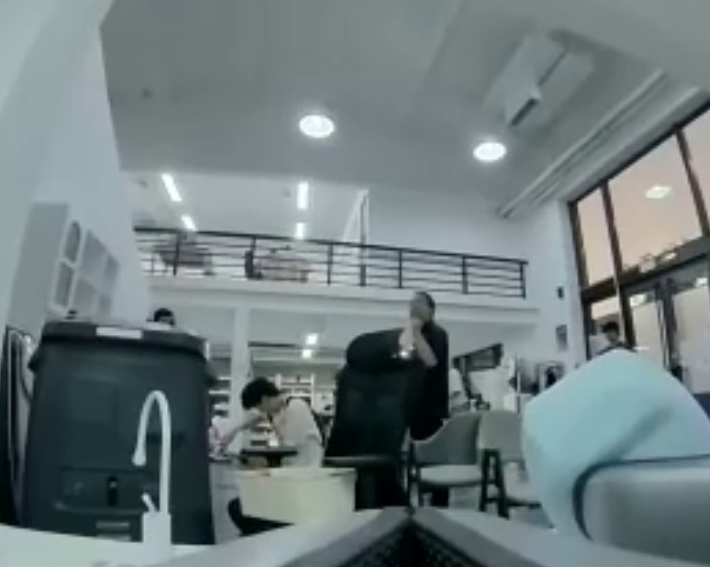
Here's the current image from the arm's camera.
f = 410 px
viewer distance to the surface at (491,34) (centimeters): 454
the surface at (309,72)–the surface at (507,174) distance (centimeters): 374
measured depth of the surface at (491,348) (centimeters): 718
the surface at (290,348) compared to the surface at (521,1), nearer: surface at (521,1)
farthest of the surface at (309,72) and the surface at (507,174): surface at (507,174)
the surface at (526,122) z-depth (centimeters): 571
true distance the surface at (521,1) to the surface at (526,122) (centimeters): 490
